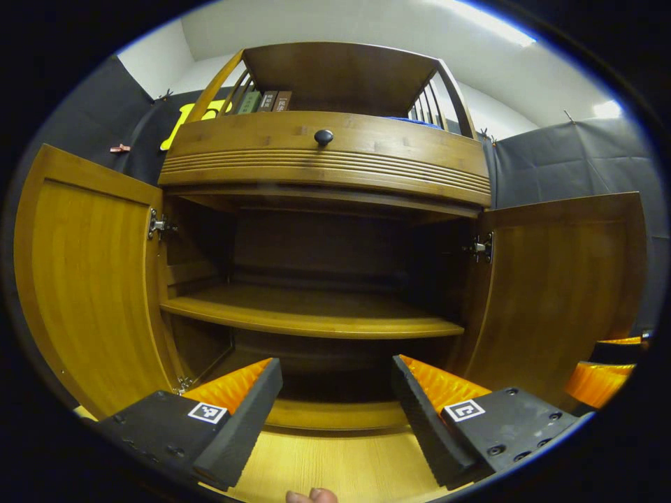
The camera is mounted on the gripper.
(1) Is the gap between the camera and the spot at <387, 142> smaller than 34 cm?
Solution: Yes.
(2) Along the viewing direction, how far away is the spot at <237, 314>, in centimeters? Just the number.
Solution: 16.4
(3) The spot at <177, 291> or the spot at <282, 256>: which one is farther away from the camera?
Solution: spot at <282, 256>
